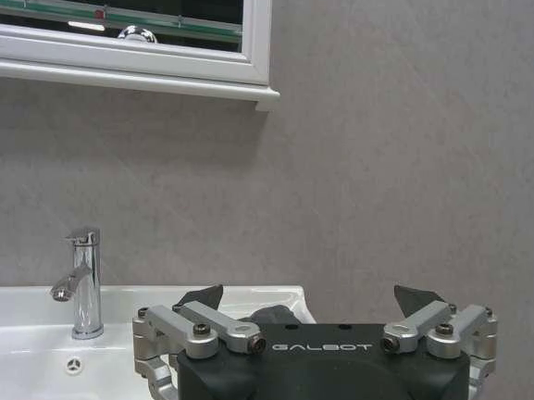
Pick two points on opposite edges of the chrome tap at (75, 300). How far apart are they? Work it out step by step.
Physical span ≈ 18.8 cm
Edge pixels: (73, 231), (77, 338)
Apparent span = √((77 - 73)² + (338 - 231)²) = 107 px
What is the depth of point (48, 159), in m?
0.66
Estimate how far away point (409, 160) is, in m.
0.80
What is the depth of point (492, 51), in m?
0.81
